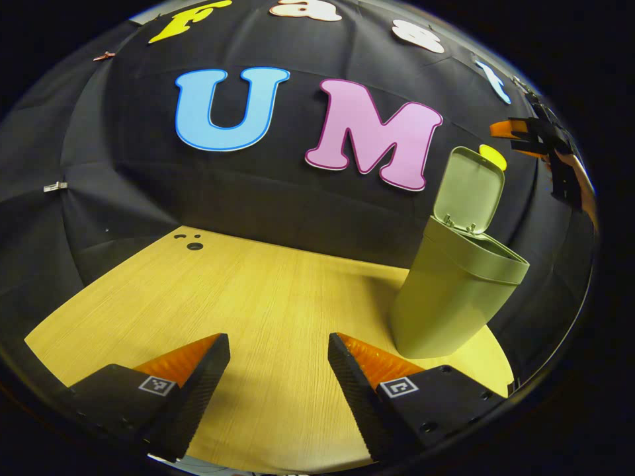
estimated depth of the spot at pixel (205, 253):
0.580 metres
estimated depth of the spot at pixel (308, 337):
0.384 metres
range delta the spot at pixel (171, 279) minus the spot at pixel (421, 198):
-0.161 metres
